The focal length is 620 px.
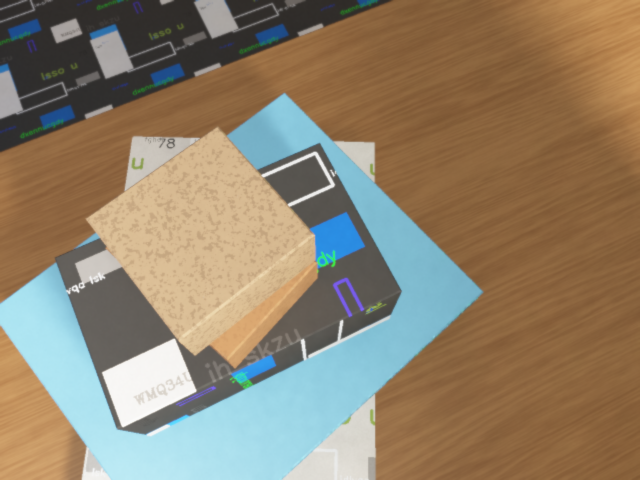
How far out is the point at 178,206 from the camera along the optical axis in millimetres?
238

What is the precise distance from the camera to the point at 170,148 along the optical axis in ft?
1.325

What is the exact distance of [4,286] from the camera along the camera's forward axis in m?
0.388

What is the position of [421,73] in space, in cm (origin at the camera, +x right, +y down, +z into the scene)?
(7.2, -11.8, 44.2)

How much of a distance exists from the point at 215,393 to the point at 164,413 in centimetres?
2.6

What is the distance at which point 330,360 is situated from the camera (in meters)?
0.331

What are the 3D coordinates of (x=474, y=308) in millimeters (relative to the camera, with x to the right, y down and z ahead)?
(95, 42, 384)

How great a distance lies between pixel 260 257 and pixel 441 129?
0.237 meters

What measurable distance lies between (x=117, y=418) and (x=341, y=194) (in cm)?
14.2

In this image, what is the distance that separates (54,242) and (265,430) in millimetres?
188

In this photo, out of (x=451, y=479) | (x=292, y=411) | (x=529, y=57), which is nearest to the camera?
(x=292, y=411)

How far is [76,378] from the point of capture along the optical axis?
1.075 ft

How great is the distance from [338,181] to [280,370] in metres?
0.103

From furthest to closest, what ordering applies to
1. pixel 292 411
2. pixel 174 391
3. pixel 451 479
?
pixel 451 479, pixel 292 411, pixel 174 391

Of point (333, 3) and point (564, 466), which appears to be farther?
point (333, 3)

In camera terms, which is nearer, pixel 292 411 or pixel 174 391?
pixel 174 391

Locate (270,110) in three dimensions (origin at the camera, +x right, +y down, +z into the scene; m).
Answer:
(-0.030, -0.080, 0.383)

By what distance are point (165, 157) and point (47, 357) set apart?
143 mm

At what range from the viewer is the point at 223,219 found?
23.6cm

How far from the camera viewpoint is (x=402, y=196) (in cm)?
40.9

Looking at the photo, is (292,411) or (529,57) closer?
(292,411)

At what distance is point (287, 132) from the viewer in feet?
1.240

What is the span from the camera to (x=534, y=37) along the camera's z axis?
0.452 m
